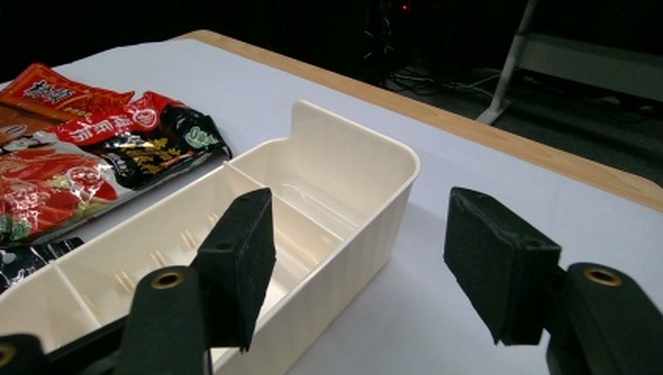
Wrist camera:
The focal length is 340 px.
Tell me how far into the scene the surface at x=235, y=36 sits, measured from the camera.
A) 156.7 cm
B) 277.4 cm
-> A
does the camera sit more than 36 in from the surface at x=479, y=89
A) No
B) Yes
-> B
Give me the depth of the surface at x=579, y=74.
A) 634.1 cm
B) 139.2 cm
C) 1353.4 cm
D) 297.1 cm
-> B
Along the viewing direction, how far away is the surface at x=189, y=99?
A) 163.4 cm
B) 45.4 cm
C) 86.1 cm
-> B
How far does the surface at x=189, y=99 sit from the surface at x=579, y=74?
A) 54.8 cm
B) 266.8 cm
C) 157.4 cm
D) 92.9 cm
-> C
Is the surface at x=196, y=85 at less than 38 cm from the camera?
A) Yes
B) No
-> B
